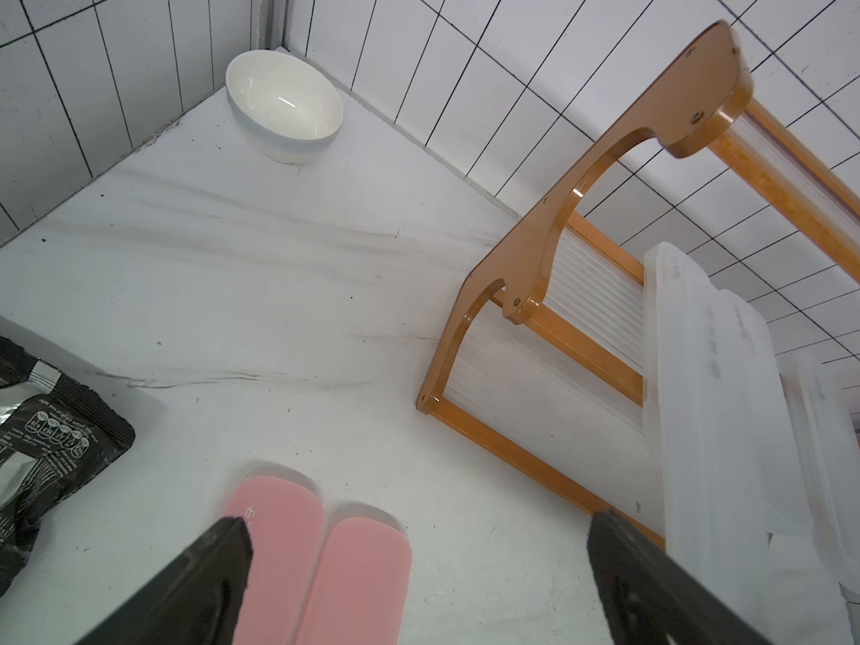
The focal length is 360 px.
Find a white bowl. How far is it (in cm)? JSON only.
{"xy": [285, 101], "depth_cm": 44.0}
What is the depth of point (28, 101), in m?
0.292
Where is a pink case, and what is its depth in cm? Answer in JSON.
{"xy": [360, 585], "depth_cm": 29.5}
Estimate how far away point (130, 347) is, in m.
0.293
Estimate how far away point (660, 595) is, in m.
0.066
